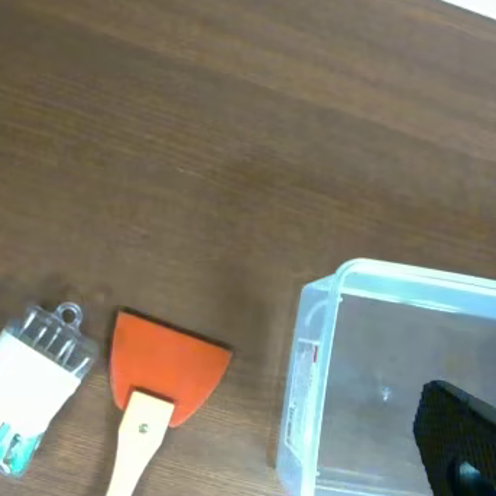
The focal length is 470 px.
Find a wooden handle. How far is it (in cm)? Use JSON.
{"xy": [146, 417], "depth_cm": 35.5}
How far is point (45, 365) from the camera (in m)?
0.33
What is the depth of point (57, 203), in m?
0.39
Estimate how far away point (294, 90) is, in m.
0.43
